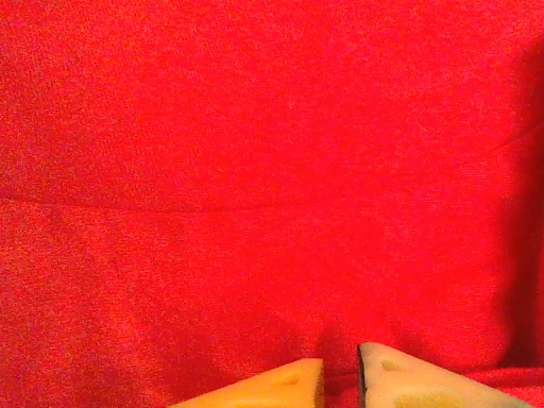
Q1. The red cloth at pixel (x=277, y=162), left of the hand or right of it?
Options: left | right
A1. left

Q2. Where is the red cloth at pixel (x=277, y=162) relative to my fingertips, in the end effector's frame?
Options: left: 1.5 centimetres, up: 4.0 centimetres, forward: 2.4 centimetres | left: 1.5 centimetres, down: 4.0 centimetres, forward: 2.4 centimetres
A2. left: 1.5 centimetres, up: 4.0 centimetres, forward: 2.4 centimetres

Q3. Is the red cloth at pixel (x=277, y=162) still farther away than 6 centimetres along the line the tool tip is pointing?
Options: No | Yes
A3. No

